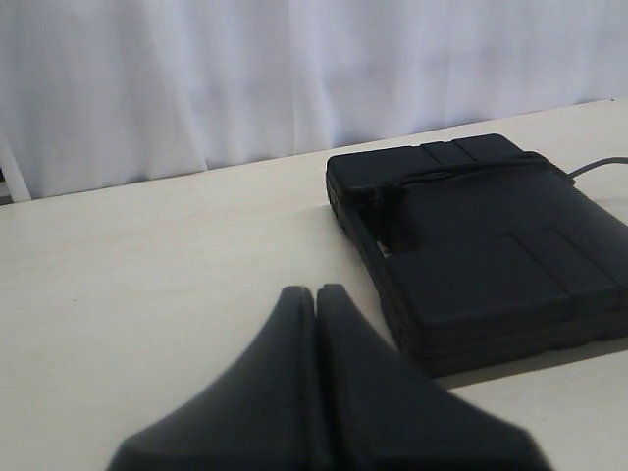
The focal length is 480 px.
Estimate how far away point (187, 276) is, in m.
0.473
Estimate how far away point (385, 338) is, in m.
0.384
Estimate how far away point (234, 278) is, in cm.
46.5
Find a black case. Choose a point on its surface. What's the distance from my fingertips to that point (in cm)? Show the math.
Where the fingertips would meet: at (318, 342), depth ≈ 12.0 cm
Black case: at (496, 265), depth ≈ 37.6 cm
Forward = object depth - fingertip depth = 37.6 - 12.0 = 25.6 cm
Right of the fingertips ≈ 14.1 cm
Down from the fingertips ≈ 0.8 cm
Straight-line distance = √(forward² + right² + down²) = √(25.6² + 14.1² + 0.8²) = 29.2 cm
